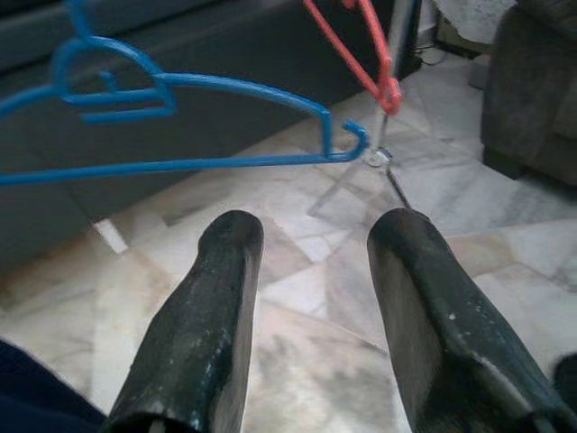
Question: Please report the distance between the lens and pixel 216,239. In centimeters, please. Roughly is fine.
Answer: 8 centimeters or so.

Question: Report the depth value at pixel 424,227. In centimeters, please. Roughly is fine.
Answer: Pixel 424,227 sits about 9 centimeters away.

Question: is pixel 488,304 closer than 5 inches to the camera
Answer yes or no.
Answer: Yes.

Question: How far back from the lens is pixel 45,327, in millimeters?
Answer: It's 922 millimeters away.

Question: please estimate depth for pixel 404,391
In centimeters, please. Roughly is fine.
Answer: It's roughly 8 centimeters from the lens.

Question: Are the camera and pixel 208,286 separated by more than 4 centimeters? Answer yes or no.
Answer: Yes.

